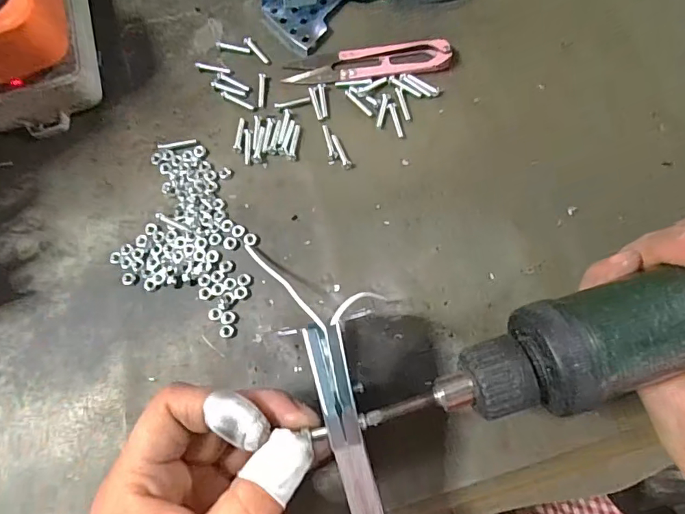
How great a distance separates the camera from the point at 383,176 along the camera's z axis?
0.279 meters

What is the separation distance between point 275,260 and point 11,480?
171mm

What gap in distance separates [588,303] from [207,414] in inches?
5.69

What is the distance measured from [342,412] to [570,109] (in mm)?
228

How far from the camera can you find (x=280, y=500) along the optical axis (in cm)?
16.9

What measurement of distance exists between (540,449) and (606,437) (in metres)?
0.034

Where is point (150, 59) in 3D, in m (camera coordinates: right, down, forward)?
(-0.124, -0.127, 0.311)

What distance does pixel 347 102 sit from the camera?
0.960 ft

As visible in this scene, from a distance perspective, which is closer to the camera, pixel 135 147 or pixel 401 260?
pixel 401 260

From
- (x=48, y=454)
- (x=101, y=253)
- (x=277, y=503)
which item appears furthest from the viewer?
(x=101, y=253)

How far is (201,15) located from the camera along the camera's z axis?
1.051 feet

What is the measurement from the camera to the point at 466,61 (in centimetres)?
30.1

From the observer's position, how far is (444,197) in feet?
0.892

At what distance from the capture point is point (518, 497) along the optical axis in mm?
241

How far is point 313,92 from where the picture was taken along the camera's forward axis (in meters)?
0.294

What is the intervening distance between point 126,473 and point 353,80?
0.239m

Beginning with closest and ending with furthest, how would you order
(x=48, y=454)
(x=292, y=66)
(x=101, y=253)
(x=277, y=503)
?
(x=277, y=503)
(x=48, y=454)
(x=101, y=253)
(x=292, y=66)

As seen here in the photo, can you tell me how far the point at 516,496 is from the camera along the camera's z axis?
24.0 cm

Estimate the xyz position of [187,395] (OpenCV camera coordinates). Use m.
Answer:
(-0.058, 0.052, 0.179)

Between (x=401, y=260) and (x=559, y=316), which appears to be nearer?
(x=559, y=316)

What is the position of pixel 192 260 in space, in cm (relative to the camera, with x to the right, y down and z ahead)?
(-8.3, 0.2, 26.7)

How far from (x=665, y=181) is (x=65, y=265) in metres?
0.342
